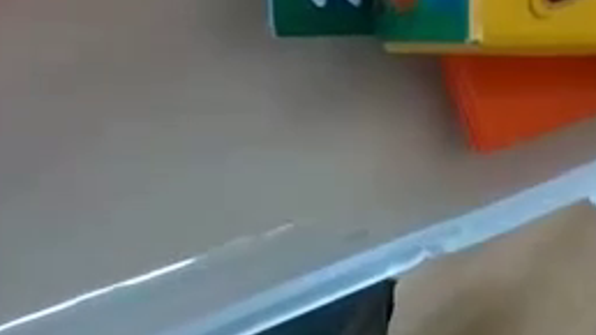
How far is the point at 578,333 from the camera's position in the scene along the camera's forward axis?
0.123 m

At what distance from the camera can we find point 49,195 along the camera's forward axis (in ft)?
0.359

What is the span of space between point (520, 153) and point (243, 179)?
0.049 meters

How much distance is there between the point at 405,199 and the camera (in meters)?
0.122

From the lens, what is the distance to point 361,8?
0.109 m

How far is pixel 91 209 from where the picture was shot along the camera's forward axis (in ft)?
0.363

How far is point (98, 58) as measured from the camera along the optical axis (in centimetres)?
11.4

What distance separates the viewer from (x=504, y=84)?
4.51 inches

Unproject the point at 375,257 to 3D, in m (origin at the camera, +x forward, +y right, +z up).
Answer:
(0.118, 0.013, -0.014)

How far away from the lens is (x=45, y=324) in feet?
0.349

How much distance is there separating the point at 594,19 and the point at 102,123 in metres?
0.070

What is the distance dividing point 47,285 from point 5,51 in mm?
32

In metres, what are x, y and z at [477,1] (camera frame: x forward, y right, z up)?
(0.091, 0.022, 0.021)

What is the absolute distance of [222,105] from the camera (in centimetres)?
11.8

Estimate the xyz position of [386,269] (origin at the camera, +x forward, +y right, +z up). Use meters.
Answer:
(0.117, 0.014, -0.016)
